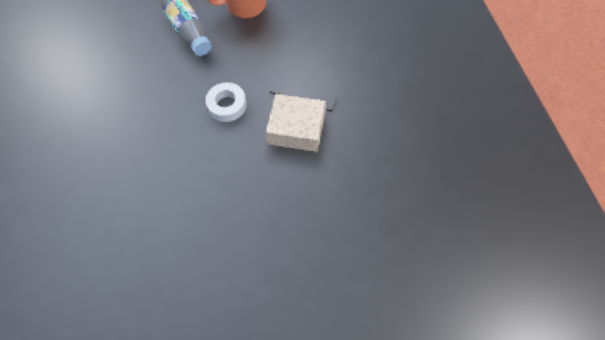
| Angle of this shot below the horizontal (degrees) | 64 |
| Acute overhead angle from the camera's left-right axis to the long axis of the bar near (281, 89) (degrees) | 21 |
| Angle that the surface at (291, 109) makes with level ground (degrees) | 0 |
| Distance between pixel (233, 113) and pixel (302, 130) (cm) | 11.4 |
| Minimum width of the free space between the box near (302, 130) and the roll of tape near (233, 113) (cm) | 4.8 |
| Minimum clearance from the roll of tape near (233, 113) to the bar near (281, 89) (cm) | 4.0 |
